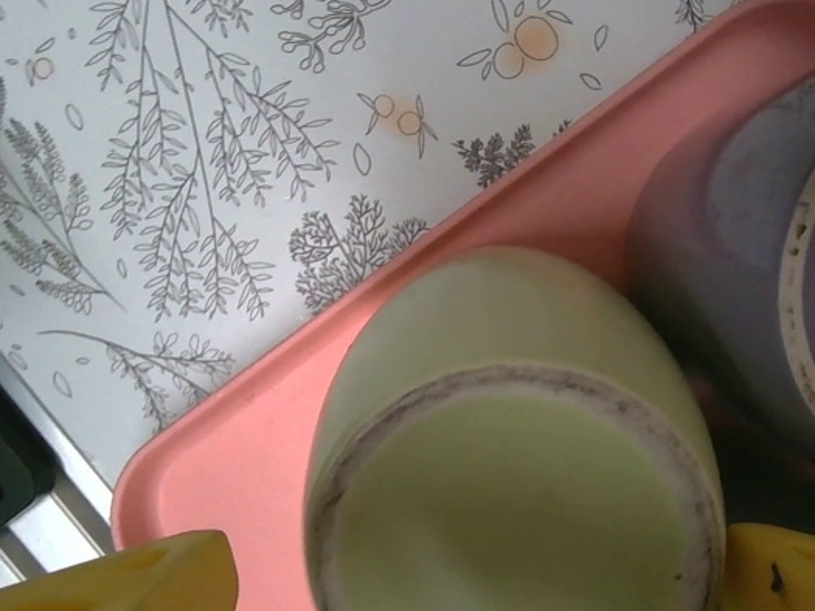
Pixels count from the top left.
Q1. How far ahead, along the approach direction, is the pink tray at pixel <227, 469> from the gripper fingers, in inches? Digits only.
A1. 3.4

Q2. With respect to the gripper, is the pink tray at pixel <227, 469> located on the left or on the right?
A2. left

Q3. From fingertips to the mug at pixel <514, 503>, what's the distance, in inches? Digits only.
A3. 0.7

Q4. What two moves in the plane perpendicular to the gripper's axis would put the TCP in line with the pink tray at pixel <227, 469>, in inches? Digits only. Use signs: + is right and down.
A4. (-3.1, 2.0)

